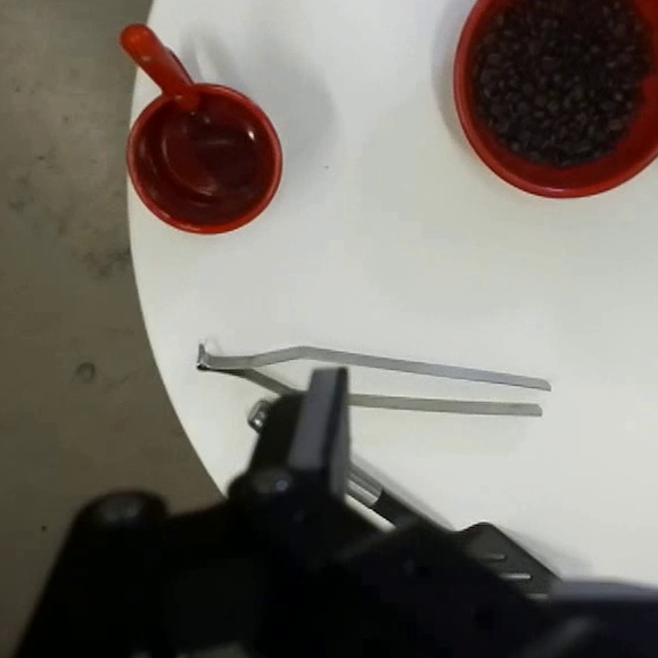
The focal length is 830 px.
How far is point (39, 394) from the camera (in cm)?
141.2
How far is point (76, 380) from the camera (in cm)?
141.0
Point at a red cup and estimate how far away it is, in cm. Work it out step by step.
Location: (202, 136)
Edges: (140, 198), (218, 86)
Span in pixels = √((218 - 140)² + (198 - 86)²) = 136 px
Real span ≈ 8.7 cm
Distance from the camera = focal length × real span / span in pixels = 830 × 8.7 / 136 = 53.1 cm
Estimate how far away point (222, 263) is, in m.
0.607
